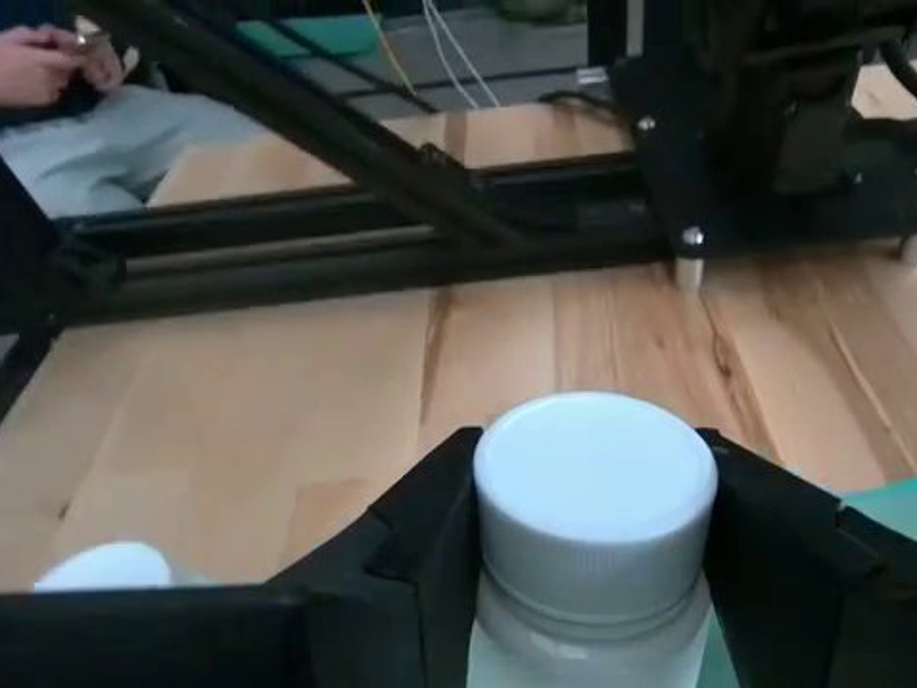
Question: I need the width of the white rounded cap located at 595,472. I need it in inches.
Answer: 1.2 in, roughly.

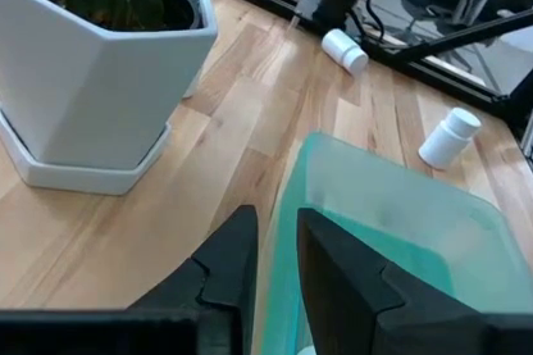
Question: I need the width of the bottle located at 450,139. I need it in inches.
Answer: 1.5 in, roughly.

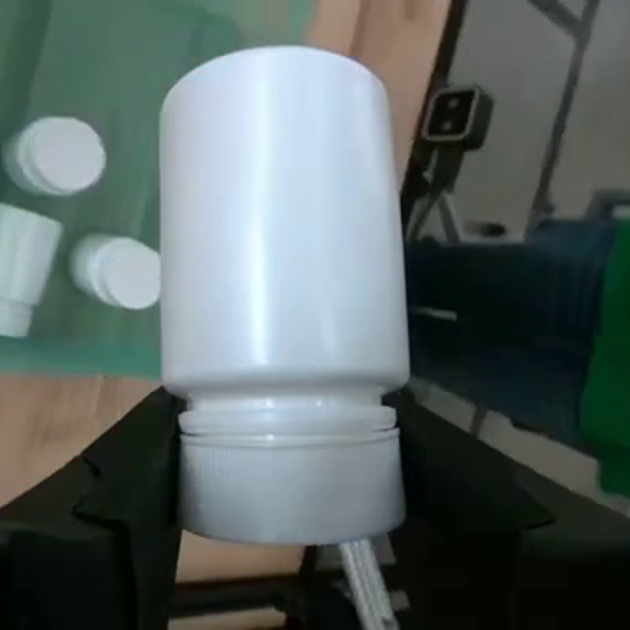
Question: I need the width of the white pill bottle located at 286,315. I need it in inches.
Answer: 1.6 in, roughly.

